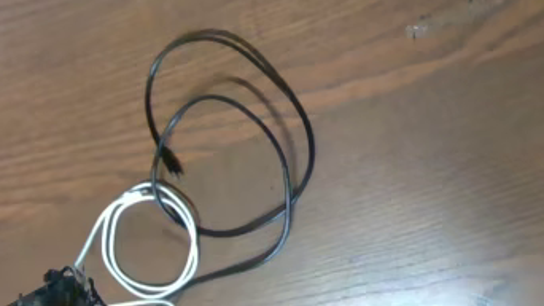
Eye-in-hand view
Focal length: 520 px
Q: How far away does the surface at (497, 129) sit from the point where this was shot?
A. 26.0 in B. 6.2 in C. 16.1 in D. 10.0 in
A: C
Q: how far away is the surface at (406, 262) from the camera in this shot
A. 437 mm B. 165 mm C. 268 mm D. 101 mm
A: A
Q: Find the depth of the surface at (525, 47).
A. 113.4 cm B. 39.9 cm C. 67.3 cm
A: B
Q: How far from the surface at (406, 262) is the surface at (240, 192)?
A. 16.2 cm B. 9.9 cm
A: A
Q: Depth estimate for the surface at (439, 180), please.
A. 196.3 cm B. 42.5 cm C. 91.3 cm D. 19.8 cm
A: B
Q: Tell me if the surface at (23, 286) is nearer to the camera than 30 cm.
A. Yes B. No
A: B
